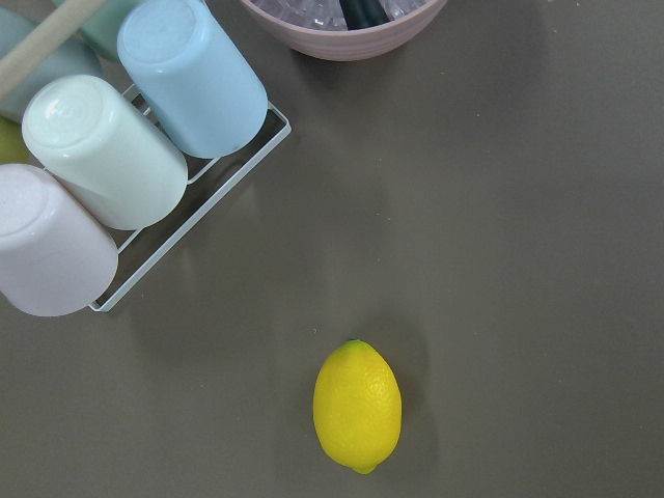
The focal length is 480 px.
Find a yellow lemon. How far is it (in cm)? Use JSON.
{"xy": [358, 406], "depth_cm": 33.1}
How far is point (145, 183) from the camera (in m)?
0.305
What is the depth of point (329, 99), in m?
0.428
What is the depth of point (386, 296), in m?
0.396
